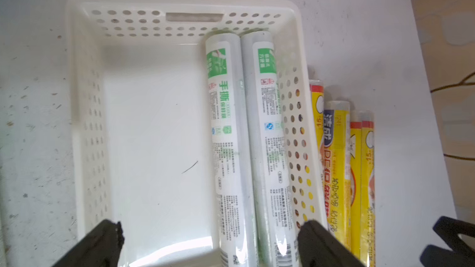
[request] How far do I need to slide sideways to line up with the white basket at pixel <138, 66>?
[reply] Probably 0.095 meters to the left.
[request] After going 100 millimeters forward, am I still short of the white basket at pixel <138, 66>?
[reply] yep
